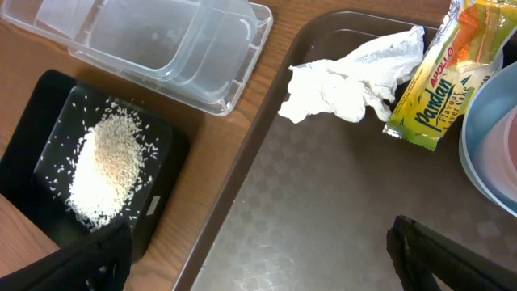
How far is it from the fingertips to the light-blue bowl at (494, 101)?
7.6 inches

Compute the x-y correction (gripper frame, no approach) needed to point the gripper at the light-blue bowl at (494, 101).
right by 6.4 inches, then up by 0.9 inches

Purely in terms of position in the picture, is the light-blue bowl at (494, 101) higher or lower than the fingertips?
higher

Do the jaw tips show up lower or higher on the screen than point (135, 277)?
higher

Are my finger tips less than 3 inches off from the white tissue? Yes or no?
no

